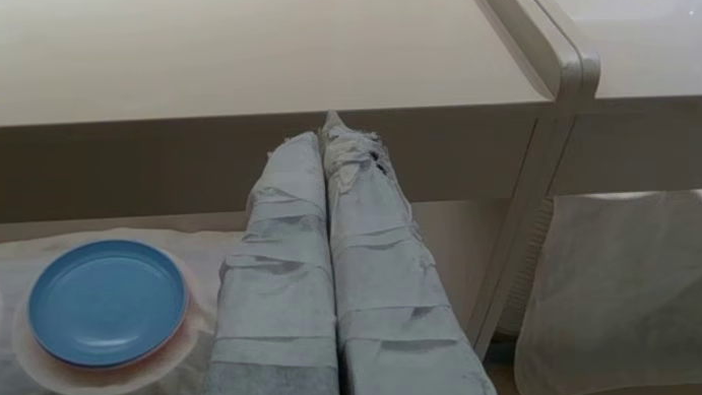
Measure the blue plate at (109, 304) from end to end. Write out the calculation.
Actual span ≈ 19.8 cm
Edge pixels: (28, 304), (185, 304)
Apparent span = 185 - 28 = 157 px
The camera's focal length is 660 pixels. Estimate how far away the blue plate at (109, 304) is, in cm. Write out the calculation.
Distance from the camera = focal length · actual span / apparent span = 660 · 19.8 / 157 = 83.2 cm
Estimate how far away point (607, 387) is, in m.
0.844
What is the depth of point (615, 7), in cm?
57.8
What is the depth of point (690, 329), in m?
0.846
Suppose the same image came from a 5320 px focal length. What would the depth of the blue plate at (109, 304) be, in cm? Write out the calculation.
Distance from the camera = focal length · actual span / apparent span = 5320 · 19.8 / 157 = 670.9 cm
